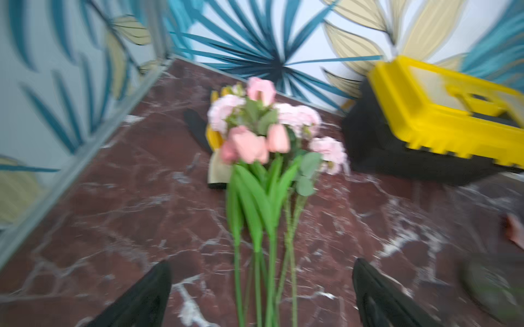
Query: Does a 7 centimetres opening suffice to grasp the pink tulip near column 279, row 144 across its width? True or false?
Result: True.
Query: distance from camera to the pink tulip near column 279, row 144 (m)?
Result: Around 0.287 metres.
